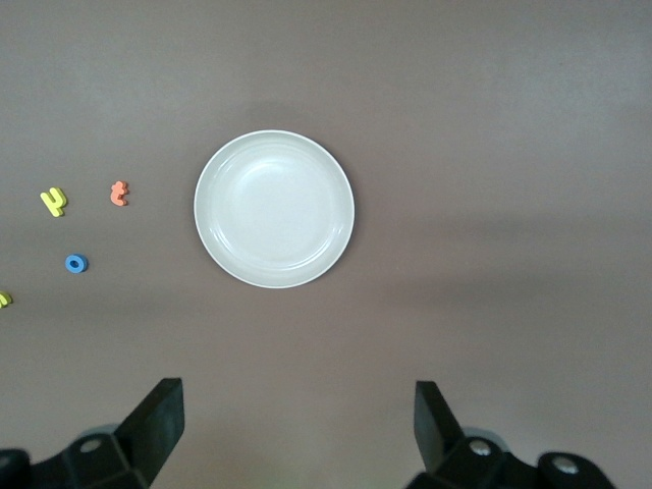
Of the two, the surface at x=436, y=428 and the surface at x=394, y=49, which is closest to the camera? The surface at x=436, y=428, I think.
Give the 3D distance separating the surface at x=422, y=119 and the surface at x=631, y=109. About 25.8 cm, straight-line.
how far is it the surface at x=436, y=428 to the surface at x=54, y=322 Approximately 61.1 cm.
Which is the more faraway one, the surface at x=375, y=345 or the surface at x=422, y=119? It's the surface at x=375, y=345.
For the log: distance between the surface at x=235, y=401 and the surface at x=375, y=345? roughly 22.6 cm
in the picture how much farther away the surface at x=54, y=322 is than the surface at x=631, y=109 by 7.4 cm
